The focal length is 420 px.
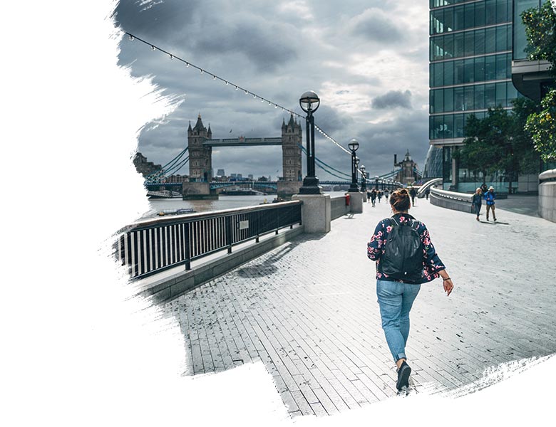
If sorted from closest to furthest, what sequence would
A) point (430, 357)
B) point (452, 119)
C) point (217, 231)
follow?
1. point (430, 357)
2. point (217, 231)
3. point (452, 119)

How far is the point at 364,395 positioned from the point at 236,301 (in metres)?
2.96

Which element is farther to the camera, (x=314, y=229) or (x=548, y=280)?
(x=314, y=229)

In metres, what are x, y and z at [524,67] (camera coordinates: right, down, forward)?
(11.17, -6.61, 19.08)

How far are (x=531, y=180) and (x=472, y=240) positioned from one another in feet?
126

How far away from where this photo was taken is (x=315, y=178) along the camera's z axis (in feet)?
48.8

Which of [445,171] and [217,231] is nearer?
[217,231]

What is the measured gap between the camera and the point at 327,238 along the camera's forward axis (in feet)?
44.0

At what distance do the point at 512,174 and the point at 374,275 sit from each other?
43.8 meters

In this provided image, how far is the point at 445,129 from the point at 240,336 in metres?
55.1

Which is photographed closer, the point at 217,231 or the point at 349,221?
the point at 217,231

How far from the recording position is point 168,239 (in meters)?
6.29

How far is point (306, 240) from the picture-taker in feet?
42.5

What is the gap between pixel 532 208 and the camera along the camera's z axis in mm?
24547

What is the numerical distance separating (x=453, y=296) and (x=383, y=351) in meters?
2.59

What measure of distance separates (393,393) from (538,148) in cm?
1477

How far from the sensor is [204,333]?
184 inches

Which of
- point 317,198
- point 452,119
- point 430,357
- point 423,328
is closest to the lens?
point 430,357

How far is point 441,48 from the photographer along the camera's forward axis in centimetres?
5500

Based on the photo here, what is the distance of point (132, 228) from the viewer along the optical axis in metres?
5.31

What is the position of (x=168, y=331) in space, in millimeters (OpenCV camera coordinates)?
(-1222, 1317, 4695)

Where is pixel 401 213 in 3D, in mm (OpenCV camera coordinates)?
(1039, 3, 3531)

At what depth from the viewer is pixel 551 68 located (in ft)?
54.4
